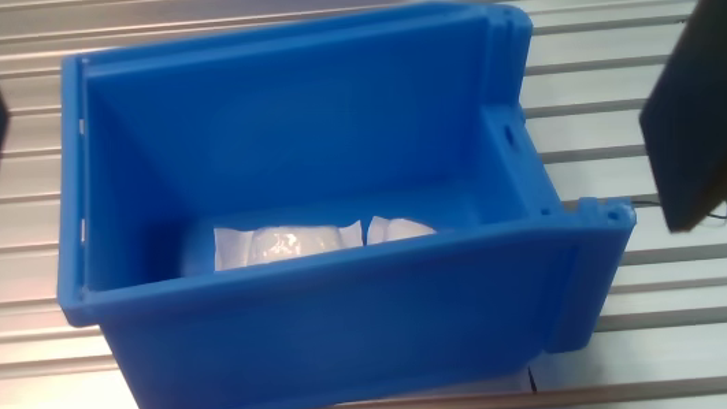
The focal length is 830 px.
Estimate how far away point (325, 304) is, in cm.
34.4
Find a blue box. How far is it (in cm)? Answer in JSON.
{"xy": [342, 119], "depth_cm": 45.4}
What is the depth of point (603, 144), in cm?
51.7
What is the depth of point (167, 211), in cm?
48.6
